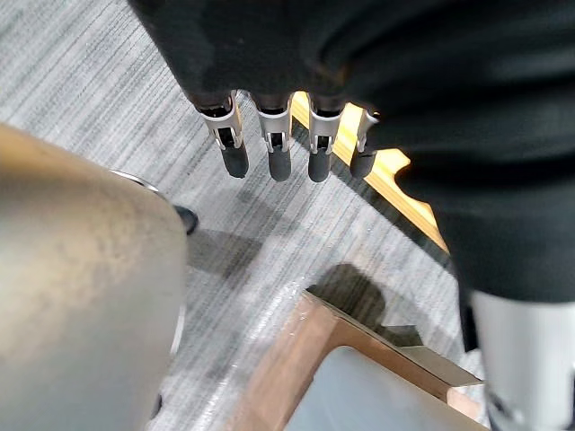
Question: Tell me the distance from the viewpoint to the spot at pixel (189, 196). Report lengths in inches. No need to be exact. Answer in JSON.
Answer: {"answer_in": 21}

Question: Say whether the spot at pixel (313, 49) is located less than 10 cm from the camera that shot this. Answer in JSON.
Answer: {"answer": true}

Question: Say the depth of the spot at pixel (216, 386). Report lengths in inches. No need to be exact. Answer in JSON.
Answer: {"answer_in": 22}

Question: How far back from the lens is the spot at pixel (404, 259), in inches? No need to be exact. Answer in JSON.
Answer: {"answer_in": 28}

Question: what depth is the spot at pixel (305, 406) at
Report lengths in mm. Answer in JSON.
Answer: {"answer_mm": 405}

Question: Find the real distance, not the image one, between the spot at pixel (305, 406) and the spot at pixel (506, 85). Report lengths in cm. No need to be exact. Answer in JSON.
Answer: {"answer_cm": 46}

